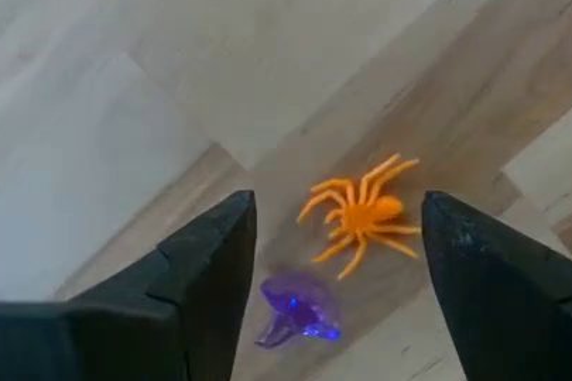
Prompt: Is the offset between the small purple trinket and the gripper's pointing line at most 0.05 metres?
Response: yes

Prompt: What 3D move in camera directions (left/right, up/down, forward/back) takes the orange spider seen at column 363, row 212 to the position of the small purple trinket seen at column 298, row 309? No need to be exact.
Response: 0.02 metres left / 0.03 metres down / 0.01 metres forward

